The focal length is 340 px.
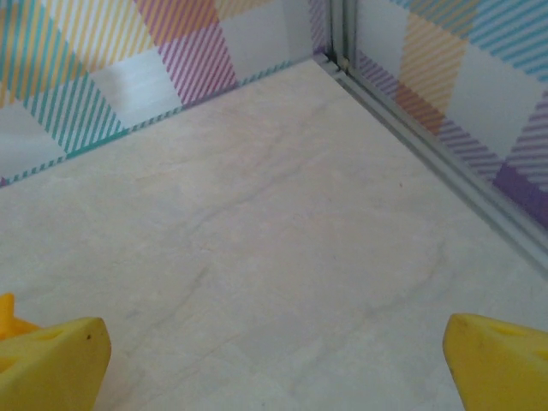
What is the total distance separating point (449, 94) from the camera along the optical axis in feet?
1.224

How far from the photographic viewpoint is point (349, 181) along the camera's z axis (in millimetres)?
341

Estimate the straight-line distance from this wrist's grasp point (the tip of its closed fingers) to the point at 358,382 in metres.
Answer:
0.179

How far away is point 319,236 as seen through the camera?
1.016ft

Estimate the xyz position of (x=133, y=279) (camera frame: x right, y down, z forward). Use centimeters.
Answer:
(-12.9, 6.9, 31.7)

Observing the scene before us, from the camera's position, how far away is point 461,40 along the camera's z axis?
1.087 ft

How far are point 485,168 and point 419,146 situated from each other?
0.075 meters

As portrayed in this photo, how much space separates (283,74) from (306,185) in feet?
0.671

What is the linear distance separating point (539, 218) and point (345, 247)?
0.196 meters

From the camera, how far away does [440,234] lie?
29.1 cm

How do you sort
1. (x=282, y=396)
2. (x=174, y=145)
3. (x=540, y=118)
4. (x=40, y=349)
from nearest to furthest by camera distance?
(x=40, y=349)
(x=282, y=396)
(x=540, y=118)
(x=174, y=145)

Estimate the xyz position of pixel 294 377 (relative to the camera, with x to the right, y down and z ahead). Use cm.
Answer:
(1.8, 12.5, 24.4)

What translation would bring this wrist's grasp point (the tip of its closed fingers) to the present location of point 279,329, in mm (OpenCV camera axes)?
(6, 62, 174)

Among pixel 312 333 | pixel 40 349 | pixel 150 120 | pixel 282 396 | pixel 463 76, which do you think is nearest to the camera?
pixel 40 349

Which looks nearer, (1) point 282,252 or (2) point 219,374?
(2) point 219,374

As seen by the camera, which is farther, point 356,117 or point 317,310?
point 356,117

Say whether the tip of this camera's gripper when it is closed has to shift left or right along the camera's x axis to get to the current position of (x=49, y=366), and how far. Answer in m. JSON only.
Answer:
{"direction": "left", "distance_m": 0.048}

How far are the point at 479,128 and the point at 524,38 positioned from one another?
3.82 inches

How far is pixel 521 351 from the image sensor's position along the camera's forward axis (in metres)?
0.067

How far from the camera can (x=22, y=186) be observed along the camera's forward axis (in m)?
0.427

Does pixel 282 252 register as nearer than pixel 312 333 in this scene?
No

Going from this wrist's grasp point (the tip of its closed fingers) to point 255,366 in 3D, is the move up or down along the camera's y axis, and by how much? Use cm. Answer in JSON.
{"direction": "down", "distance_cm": 8.6}

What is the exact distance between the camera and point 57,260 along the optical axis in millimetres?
346

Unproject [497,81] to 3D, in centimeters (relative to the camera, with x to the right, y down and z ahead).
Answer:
(21.3, -11.7, 31.3)

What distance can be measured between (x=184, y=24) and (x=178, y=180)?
198 millimetres

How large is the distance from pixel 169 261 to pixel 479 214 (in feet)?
0.957

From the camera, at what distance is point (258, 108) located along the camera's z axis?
17.22 inches
